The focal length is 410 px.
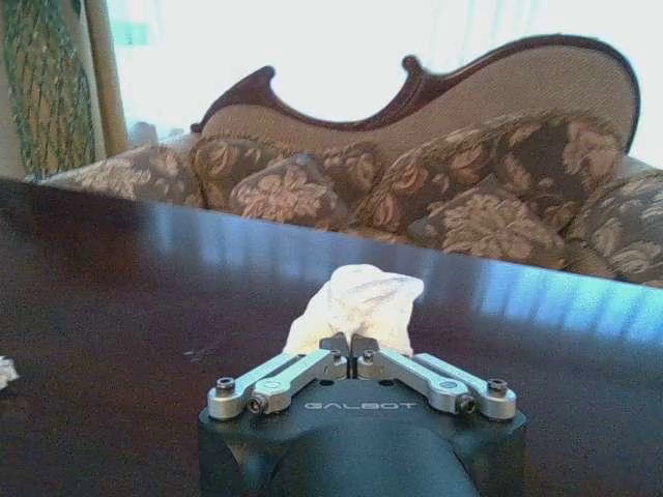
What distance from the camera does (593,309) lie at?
36.8cm

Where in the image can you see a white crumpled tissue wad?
(359, 298)

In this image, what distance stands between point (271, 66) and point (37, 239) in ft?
4.640

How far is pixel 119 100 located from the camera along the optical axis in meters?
2.343

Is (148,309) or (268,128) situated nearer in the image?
(148,309)

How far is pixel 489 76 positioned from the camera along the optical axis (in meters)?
1.416

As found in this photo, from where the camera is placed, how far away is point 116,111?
2.360 meters

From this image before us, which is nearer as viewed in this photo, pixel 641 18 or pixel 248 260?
pixel 248 260

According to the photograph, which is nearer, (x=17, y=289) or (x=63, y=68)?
(x=17, y=289)

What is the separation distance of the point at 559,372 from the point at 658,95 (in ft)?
7.256

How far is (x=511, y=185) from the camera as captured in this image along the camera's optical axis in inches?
50.81

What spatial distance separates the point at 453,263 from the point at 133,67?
8.420 ft

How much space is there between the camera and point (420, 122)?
1.521m

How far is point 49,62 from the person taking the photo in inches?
64.22

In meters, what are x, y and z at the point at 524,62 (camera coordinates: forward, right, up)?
(1.370, 0.677, 0.642)

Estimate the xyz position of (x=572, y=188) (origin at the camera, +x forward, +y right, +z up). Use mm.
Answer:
(1240, 760, 190)

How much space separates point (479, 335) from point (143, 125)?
266.0cm

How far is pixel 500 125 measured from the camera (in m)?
1.285
